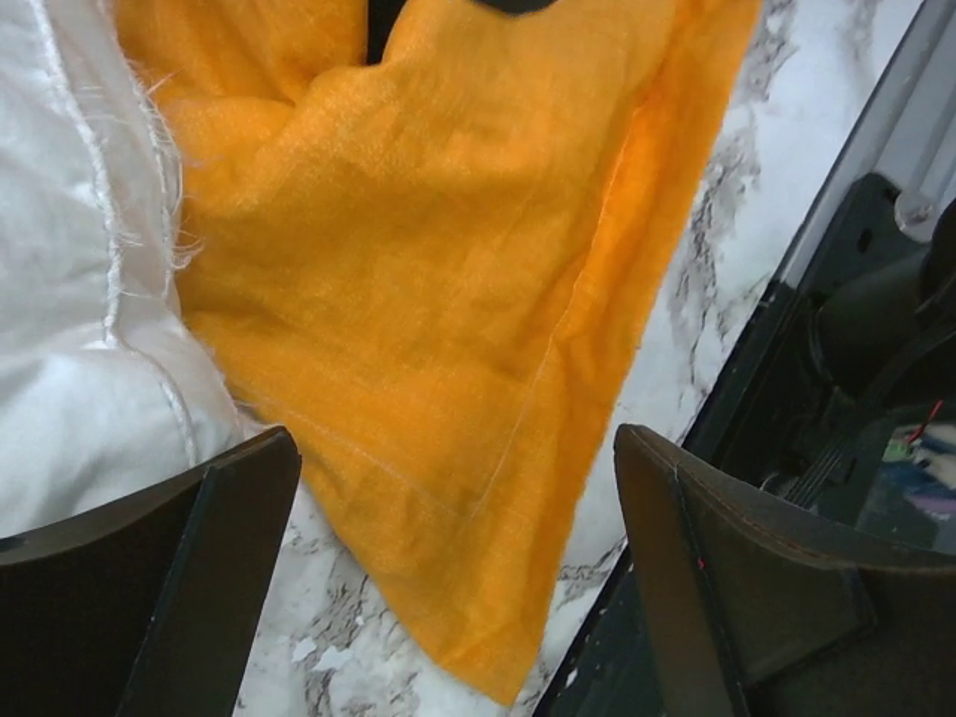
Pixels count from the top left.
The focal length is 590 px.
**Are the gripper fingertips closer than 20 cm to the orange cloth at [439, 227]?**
yes

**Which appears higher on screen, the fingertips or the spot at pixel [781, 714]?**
In the picture, the fingertips appear higher than the spot at pixel [781, 714].

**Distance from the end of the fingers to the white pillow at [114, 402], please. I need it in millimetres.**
Close to 75 mm.

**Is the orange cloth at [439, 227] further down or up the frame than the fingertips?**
The orange cloth at [439, 227] is further up in the frame.

